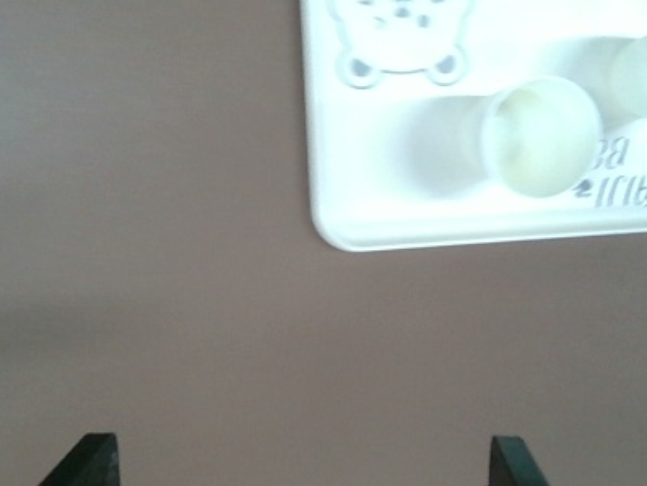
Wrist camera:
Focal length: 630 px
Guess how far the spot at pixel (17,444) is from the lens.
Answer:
48 cm
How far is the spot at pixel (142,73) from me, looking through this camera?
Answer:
44 cm
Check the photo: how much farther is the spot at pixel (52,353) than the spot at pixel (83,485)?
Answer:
34 cm
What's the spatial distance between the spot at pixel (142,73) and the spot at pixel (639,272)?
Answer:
41 cm
